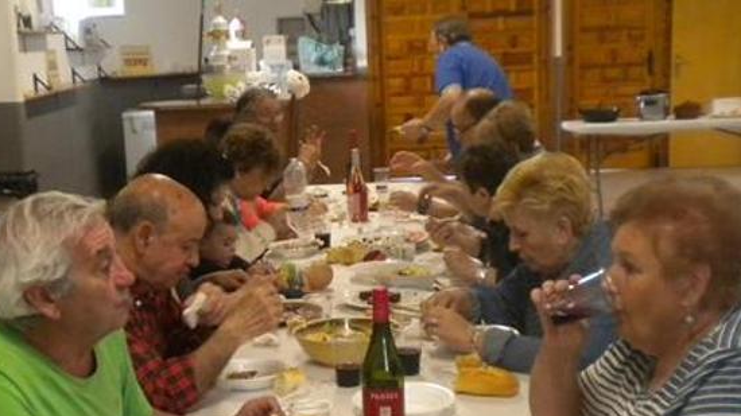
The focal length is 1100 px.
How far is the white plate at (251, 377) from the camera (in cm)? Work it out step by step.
Endpoints: (221, 375), (277, 374)
True span ~ 14.8 cm
Span in pixels = sqrt((277 - 221)**2 + (375 - 374)**2) = 56 px
Distance from the camera = focal length * true span / span in pixels = 1100 * 14.8 / 56 = 290.7 cm
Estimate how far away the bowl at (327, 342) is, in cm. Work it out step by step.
Endpoints: (293, 335), (371, 333)
True span ~ 20.6 cm
Span in pixels = sqrt((371 - 293)**2 + (335 - 333)**2) = 78 px
Distance from the camera = focal length * true span / span in pixels = 1100 * 20.6 / 78 = 290.5 cm
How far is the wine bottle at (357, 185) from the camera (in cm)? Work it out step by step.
Endpoints: (354, 146), (358, 223)
True span ~ 36.8 cm
Span in pixels = sqrt((358 - 354)**2 + (223 - 146)**2) = 77 px
Distance from the camera = focal length * true span / span in pixels = 1100 * 36.8 / 77 = 525.7 cm
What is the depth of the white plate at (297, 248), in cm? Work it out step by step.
Endpoints: (267, 253), (320, 250)
True span ~ 22.2 cm
Span in pixels = sqrt((320 - 267)**2 + (253 - 250)**2) = 53 px
Distance from the camera = focal length * true span / span in pixels = 1100 * 22.2 / 53 = 460.8 cm
